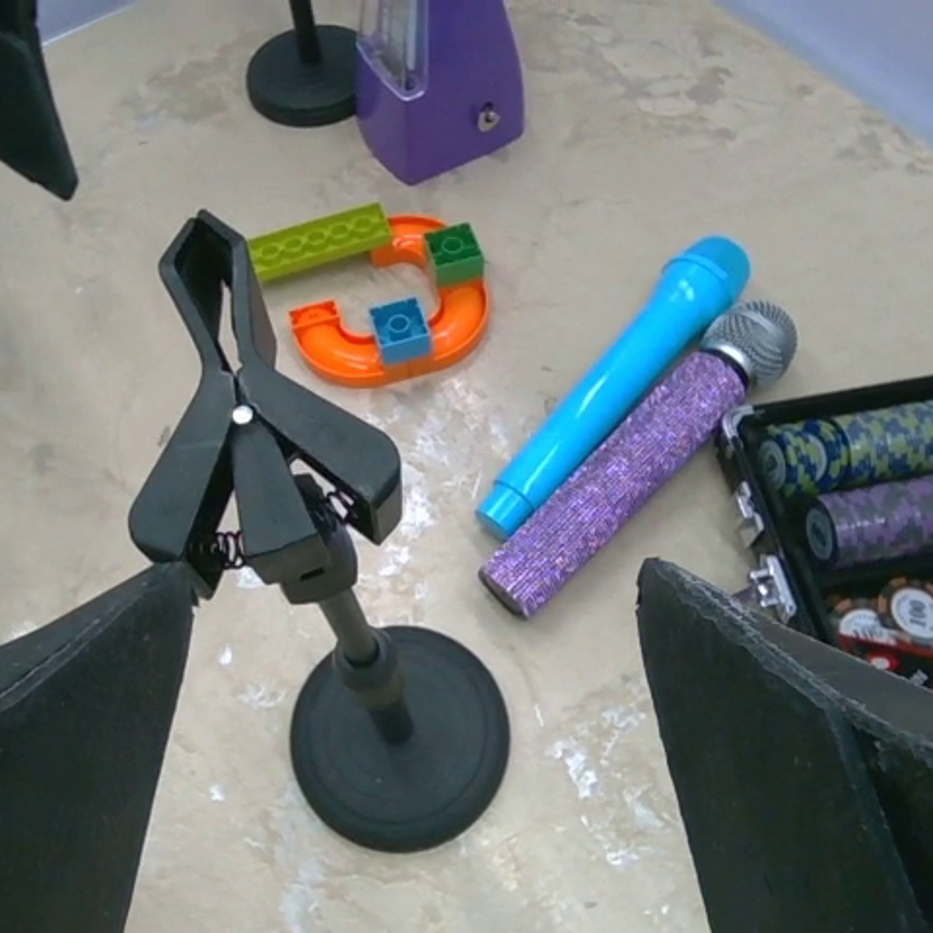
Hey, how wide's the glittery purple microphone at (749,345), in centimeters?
roughly 3.9 centimeters
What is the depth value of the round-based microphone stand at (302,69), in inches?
roughly 26.1 inches
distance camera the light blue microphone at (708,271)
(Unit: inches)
roughly 19.7 inches
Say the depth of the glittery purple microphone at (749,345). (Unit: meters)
roughly 0.475 meters
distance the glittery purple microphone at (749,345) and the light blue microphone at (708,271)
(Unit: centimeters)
roughly 5.6 centimeters
